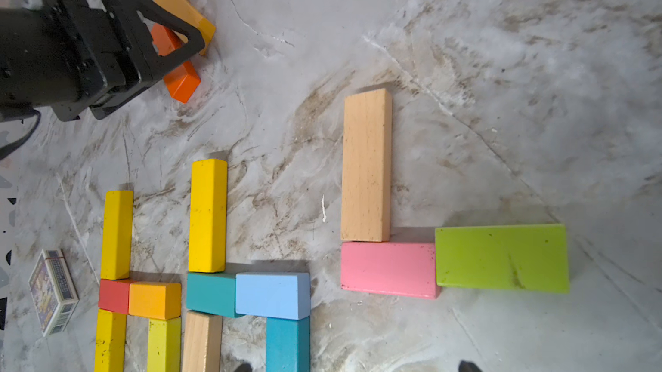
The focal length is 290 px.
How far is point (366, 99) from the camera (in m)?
0.186
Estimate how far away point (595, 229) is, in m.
0.141
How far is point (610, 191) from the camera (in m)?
0.140
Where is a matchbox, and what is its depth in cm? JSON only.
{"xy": [54, 289], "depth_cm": 35.7}
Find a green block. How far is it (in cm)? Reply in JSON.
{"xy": [502, 257], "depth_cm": 14.6}
